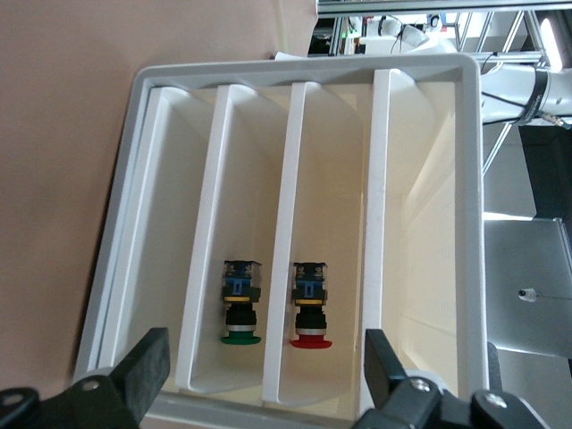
> How big is the gap between the gripper tips and the green-capped button @ 241,304?
I estimate 160 millimetres.
